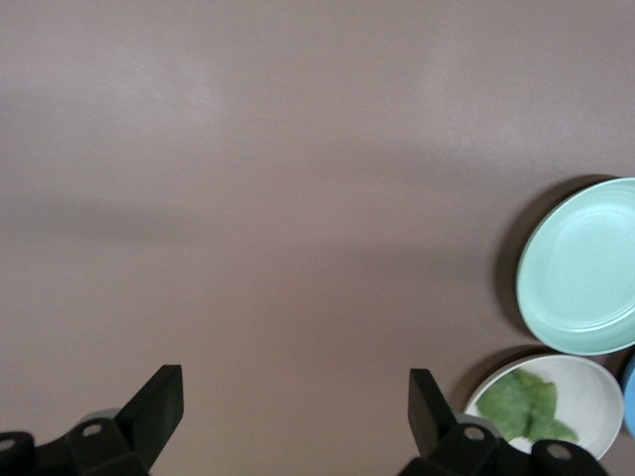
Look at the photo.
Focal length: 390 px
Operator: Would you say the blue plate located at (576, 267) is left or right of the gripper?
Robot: right
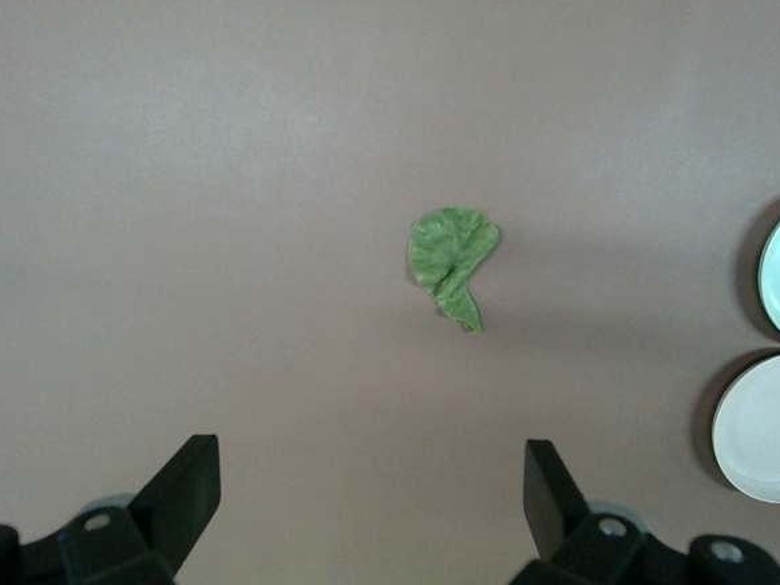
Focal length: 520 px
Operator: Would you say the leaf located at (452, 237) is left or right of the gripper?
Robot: right
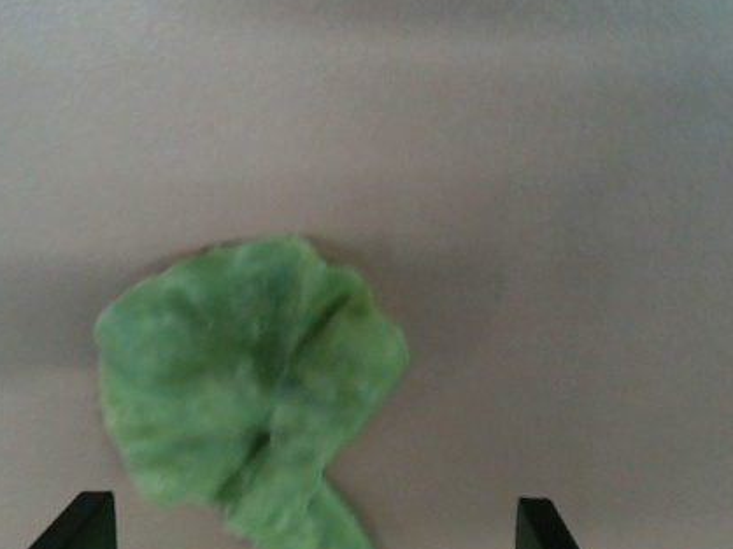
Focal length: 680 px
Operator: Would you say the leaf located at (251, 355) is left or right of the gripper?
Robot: left
